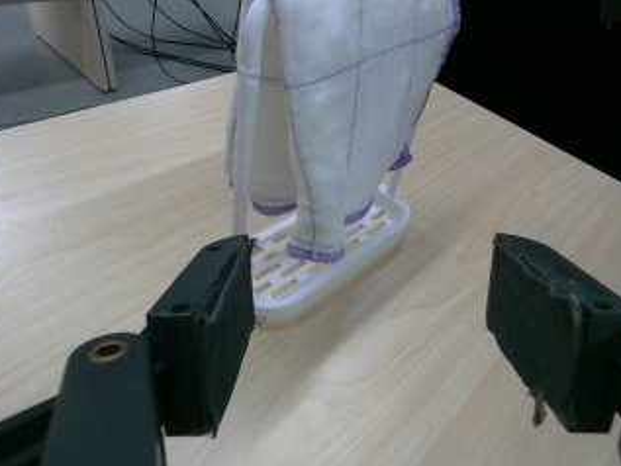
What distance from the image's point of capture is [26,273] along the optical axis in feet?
0.910

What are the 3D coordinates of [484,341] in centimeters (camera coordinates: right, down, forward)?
(12.1, 7.5, 28.7)

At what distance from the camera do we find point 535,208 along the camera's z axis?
403 millimetres

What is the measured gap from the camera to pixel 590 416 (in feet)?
0.224

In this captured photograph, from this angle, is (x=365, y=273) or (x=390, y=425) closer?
(x=390, y=425)

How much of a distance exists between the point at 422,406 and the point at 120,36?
2.064 m

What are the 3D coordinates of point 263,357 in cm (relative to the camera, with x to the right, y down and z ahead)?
(-2.8, 7.5, 25.8)

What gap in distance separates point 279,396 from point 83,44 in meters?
1.679

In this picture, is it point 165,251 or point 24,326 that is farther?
point 165,251

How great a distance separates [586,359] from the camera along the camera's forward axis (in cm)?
6.6

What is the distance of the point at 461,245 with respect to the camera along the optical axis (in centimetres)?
35.1

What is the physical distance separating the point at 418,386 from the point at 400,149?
0.145 meters

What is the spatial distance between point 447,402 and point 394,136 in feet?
0.530

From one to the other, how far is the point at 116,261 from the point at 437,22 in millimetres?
246

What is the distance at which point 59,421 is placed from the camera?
54 millimetres

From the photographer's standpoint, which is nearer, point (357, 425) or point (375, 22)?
point (375, 22)

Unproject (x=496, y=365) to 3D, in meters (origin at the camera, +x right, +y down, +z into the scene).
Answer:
(0.124, 0.088, 0.275)

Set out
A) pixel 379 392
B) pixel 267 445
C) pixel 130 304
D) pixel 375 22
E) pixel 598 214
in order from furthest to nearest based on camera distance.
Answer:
pixel 598 214 > pixel 130 304 > pixel 379 392 > pixel 267 445 > pixel 375 22

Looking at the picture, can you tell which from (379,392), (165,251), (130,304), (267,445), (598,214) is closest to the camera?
(267,445)

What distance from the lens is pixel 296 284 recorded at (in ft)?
0.933

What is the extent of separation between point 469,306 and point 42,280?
286 mm

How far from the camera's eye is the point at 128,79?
1.657 m

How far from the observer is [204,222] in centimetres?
33.0
